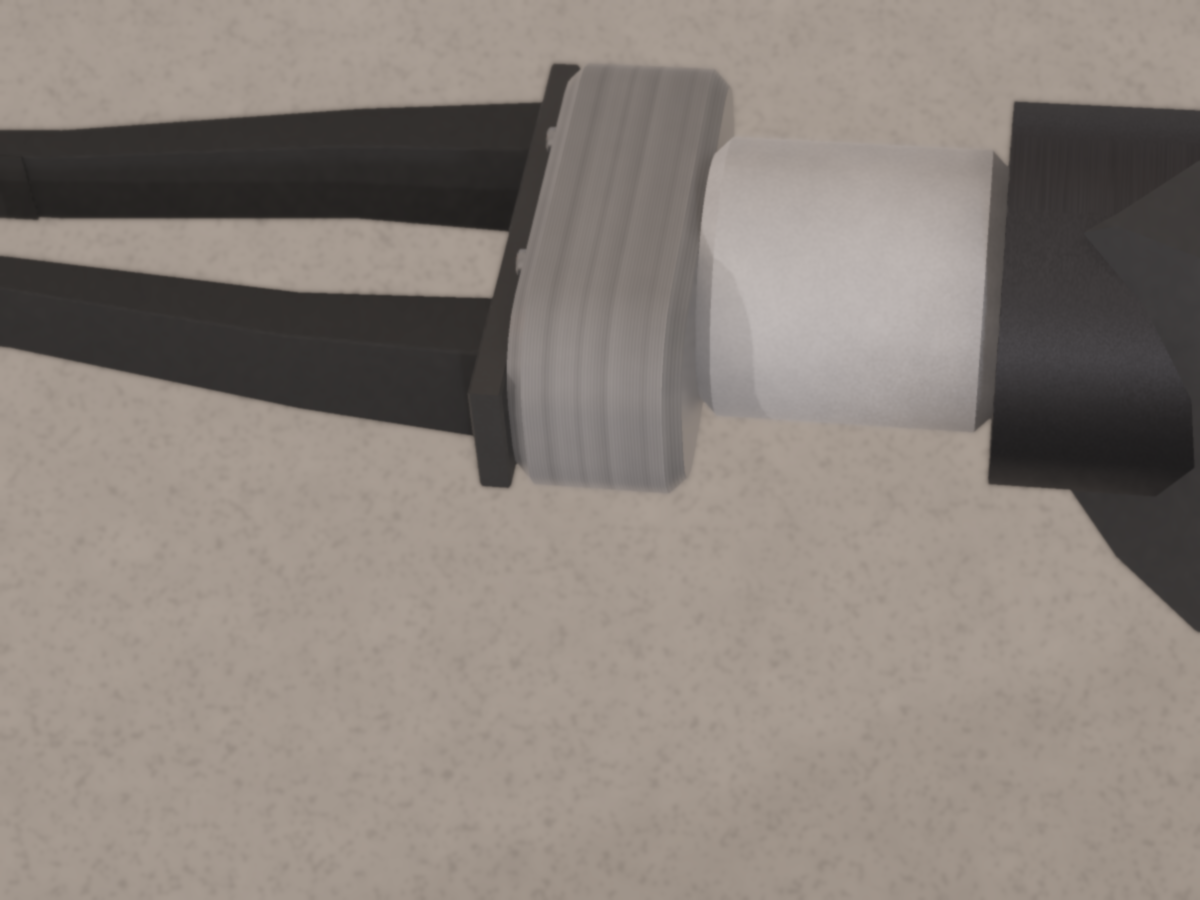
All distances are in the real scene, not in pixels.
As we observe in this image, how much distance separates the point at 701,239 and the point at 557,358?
36 millimetres

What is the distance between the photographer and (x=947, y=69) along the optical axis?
2.134 m

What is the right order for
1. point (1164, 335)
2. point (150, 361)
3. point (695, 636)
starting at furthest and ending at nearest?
1. point (695, 636)
2. point (150, 361)
3. point (1164, 335)

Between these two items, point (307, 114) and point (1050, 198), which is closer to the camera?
point (1050, 198)

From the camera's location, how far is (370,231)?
80.28 inches

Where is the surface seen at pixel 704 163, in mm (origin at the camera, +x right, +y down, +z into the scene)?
(19, -52, 475)

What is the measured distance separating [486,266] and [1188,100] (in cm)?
58.9

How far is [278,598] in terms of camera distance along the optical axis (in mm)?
1850

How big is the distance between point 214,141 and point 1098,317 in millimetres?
175

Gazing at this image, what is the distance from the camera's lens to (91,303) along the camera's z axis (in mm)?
476

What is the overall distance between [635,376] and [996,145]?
1687 mm

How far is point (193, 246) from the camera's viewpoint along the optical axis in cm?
203.1

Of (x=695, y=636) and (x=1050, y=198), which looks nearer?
(x=1050, y=198)

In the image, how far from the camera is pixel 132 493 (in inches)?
74.84

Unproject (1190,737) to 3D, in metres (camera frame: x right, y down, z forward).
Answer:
(0.404, 0.197, 1.786)

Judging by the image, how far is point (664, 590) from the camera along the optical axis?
185.3 cm

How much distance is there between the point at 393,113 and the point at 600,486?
9.1 centimetres

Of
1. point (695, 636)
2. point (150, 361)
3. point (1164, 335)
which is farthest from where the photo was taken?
point (695, 636)

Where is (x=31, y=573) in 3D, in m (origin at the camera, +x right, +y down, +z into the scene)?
(-0.405, 0.088, 1.863)

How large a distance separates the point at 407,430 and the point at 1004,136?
1.796ft

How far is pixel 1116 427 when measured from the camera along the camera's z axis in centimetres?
44.9

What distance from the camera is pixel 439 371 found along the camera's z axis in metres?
0.463
